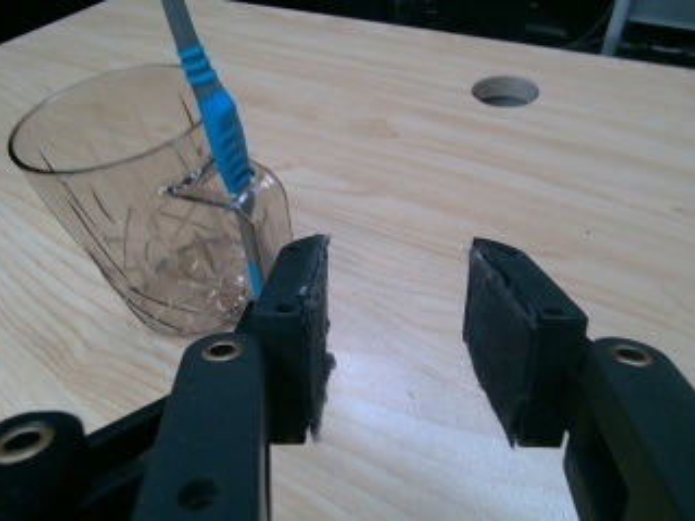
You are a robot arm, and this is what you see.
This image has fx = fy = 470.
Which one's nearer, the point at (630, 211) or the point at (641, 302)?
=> That's the point at (641, 302).
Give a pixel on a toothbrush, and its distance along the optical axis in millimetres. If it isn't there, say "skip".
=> (220, 131), 144 mm
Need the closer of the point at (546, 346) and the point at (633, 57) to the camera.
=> The point at (546, 346), it seems.
